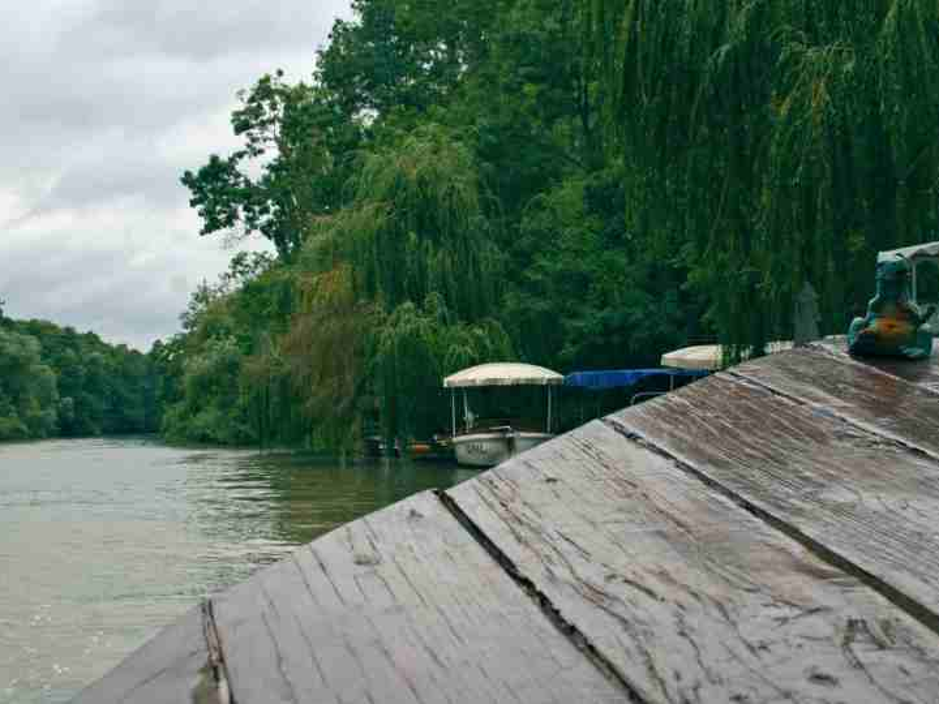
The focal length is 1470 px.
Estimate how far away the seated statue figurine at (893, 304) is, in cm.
216.0
